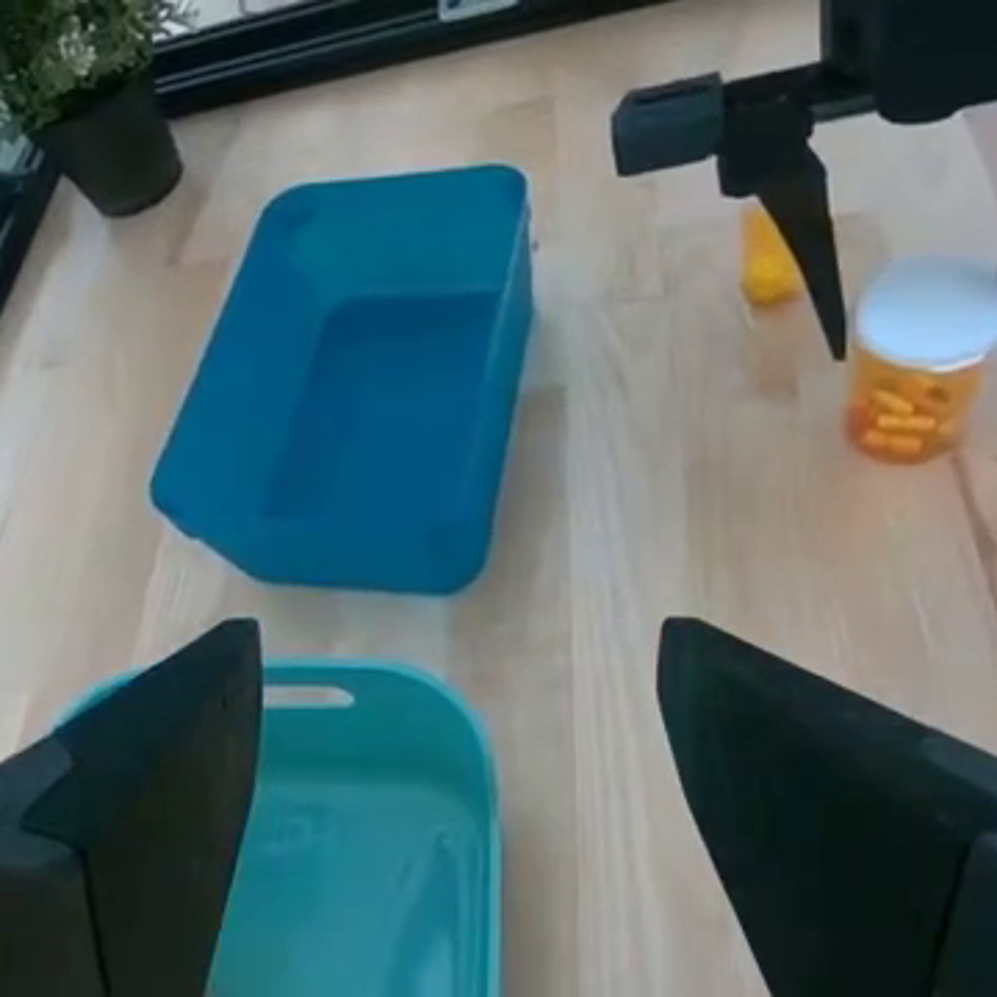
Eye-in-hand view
Quick question, how long is the white-capped orange medicine bottle @ 934,306? 7.4 cm end to end.
Please check if the white-capped orange medicine bottle @ 934,306's width goes beyond 7 cm. True or false? False.
Could you estimate how far the teal bin @ 361,918 is from the camera? Approximately 29.9 cm.
